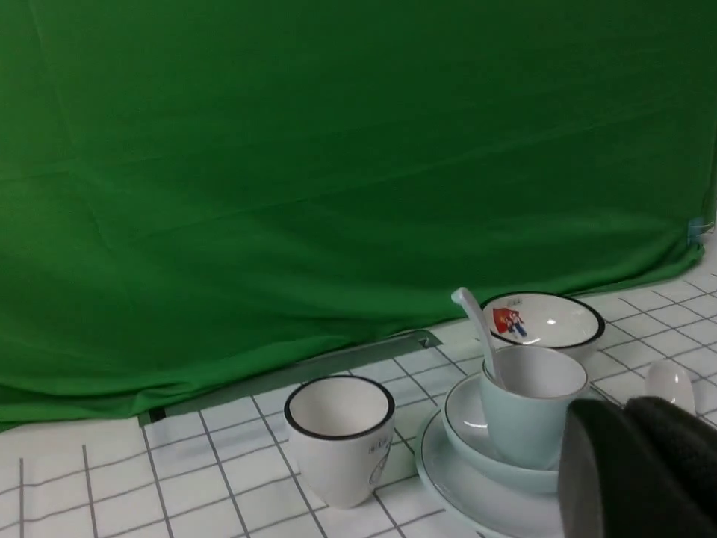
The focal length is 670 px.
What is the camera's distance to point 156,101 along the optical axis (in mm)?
533

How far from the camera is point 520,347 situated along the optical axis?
505 millimetres

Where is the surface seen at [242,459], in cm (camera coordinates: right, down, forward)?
(-9.2, 15.2, 53.4)

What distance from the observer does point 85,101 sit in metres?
0.515

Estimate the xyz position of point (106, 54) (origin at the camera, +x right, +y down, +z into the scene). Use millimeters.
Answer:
(-188, -160, 507)

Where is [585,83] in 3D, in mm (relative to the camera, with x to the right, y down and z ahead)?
(228, -187, 683)

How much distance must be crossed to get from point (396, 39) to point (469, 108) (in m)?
0.102

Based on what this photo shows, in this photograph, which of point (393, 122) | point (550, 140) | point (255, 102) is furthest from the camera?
point (550, 140)

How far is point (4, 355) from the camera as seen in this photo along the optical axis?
568 mm

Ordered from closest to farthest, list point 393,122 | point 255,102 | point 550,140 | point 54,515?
point 54,515
point 255,102
point 393,122
point 550,140

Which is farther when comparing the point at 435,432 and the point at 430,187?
the point at 430,187

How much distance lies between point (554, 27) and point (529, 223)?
7.80 inches

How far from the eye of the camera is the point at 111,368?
60.5cm

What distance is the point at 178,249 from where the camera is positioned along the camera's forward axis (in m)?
0.587

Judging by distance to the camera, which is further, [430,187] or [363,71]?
[430,187]

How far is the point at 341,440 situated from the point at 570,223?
43.3 cm

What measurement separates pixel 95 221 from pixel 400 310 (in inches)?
11.94

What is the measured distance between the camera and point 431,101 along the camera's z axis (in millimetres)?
623

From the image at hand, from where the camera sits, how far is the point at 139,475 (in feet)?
1.712

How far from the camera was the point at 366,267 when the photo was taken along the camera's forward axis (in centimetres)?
66.6

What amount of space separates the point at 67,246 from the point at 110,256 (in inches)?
1.32

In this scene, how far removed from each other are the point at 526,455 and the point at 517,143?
0.333 m
